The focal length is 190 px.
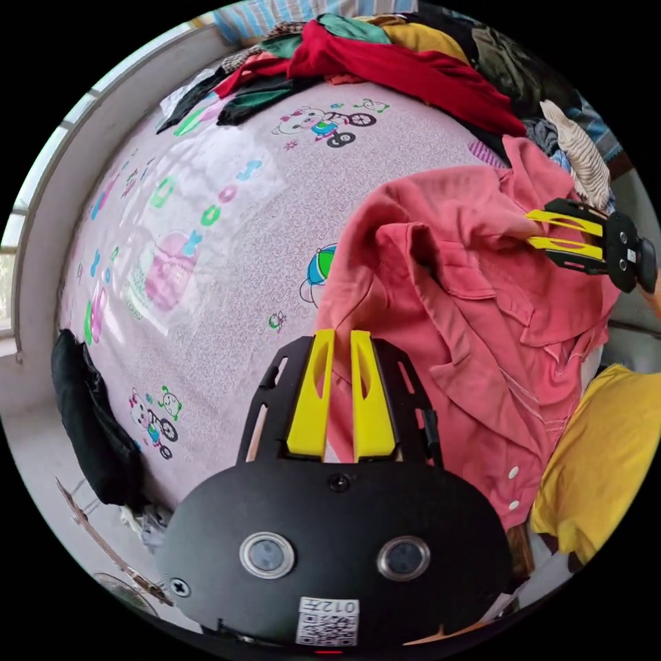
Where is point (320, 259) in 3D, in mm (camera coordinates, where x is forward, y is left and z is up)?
(204, 12, 85)

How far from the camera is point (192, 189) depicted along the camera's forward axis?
0.718ft

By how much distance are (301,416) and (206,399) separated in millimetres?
232

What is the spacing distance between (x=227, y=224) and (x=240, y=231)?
2.8cm

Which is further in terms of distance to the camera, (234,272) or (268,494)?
(234,272)

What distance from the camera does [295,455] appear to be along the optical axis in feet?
0.201

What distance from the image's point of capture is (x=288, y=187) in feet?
0.664

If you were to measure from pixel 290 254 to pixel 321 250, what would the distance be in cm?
3.7

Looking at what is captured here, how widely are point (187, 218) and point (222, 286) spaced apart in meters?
0.154

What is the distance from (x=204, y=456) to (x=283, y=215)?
373 mm

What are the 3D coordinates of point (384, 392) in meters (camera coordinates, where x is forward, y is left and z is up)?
(0.083, -0.024, -0.025)

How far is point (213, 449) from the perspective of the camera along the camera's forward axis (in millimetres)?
233

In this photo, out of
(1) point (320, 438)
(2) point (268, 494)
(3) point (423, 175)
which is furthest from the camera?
(3) point (423, 175)

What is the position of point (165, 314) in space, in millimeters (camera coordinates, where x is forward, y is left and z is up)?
(230, 255, 33)

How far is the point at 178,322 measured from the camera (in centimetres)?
22.7

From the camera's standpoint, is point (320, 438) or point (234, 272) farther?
point (234, 272)

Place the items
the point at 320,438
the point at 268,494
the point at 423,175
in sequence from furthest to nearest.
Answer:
the point at 423,175, the point at 320,438, the point at 268,494

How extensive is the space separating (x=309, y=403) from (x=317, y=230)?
0.195m

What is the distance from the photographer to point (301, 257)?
0.677 feet

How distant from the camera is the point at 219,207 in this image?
214mm

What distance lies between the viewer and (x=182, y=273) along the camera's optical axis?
224mm

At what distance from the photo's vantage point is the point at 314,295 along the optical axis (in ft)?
0.677

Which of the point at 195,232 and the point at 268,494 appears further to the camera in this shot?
the point at 195,232
